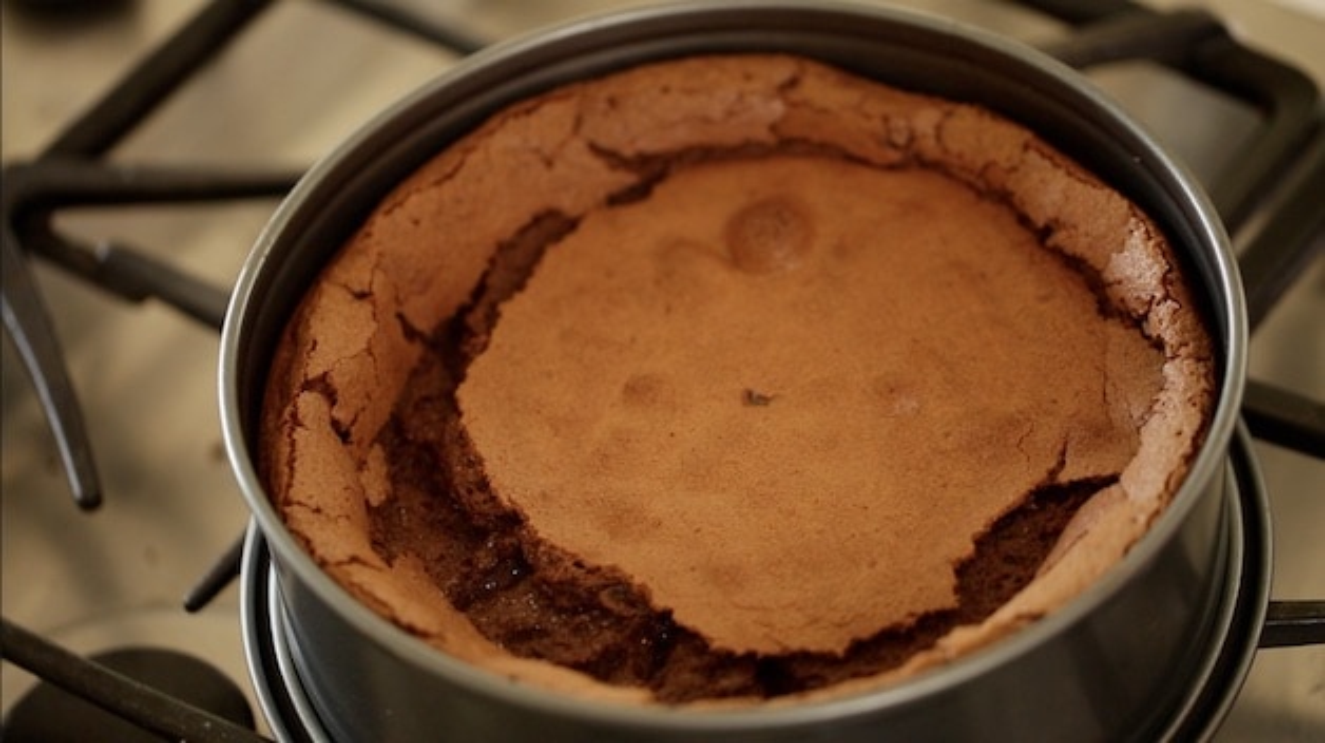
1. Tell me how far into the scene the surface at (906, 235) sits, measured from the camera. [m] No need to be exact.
Looks like 0.63 m.
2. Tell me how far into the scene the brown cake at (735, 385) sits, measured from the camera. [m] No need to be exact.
Looks like 0.61 m.
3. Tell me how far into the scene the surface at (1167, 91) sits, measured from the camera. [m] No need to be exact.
Looks like 0.77 m.
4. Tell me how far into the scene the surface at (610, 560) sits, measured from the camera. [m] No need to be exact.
Looks like 0.57 m.
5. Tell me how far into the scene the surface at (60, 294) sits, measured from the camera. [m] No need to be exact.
Looks like 0.75 m.
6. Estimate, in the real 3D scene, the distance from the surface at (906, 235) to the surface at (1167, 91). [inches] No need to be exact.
approx 7 in
